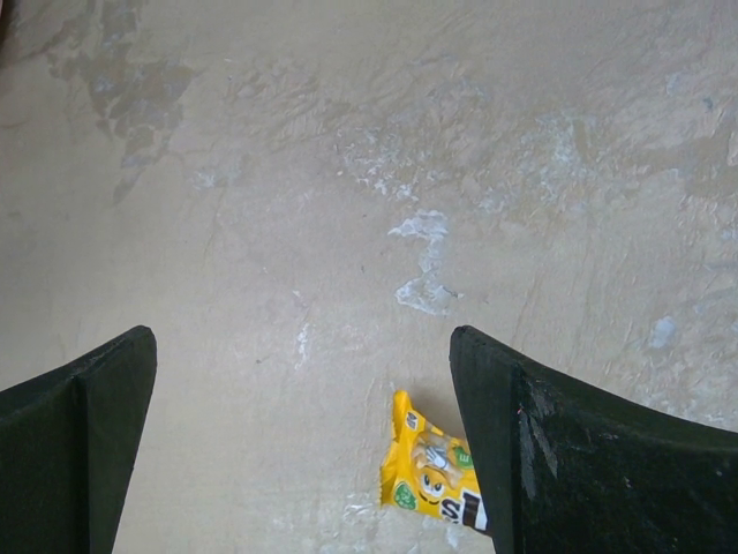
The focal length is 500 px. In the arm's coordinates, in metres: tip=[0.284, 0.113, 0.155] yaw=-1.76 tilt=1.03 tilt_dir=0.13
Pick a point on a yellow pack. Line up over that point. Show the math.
Yellow pack: pixel (429, 484)
Where the gripper would land: (426, 324)
Error right in the image ≈ 0.007 m
Error up in the image ≈ -0.080 m
Image right, in the arm's axes = (cos(yaw), sin(yaw)) = (cos(-1.76), sin(-1.76)) = (-0.188, -0.982)
Image up, in the arm's axes = (-sin(yaw), cos(yaw)) = (0.982, -0.188)
Move = error right * image right + error up * image up = 0.007 * (-0.188, -0.982) + (-0.080) * (0.982, -0.188) = (-0.080, 0.008) m
Goal = tip + move = (0.284, 0.113) + (-0.080, 0.008) = (0.204, 0.121) m
Length of the move = sqrt((-0.080)^2 + 0.008^2) = 0.080 m
Lined up to begin with (within 0.02 m)? 0.080 >= 0.02, so no
